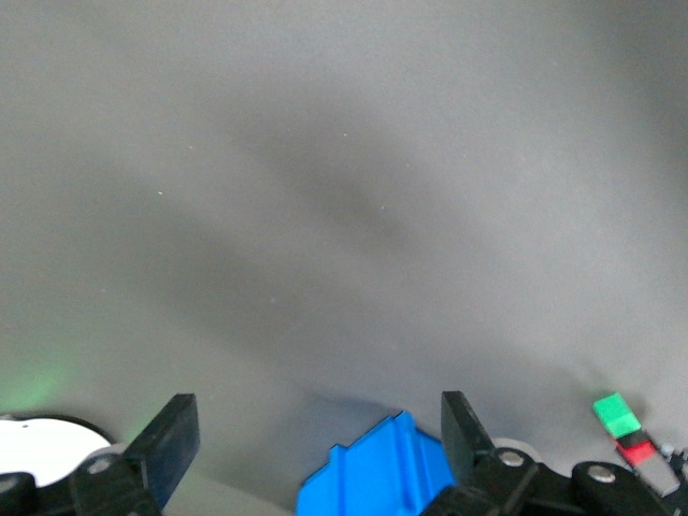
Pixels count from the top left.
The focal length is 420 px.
Compared to the point at (220, 108), how much farther from the lens is the point at (429, 386)? [inches] Digits only.
Answer: 7.4
Out of the point at (421, 47) and the point at (382, 376), which is closer in?
Answer: point at (421, 47)
Which of the point at (468, 153) and the point at (66, 421) is the camera farther from?
Answer: point at (66, 421)
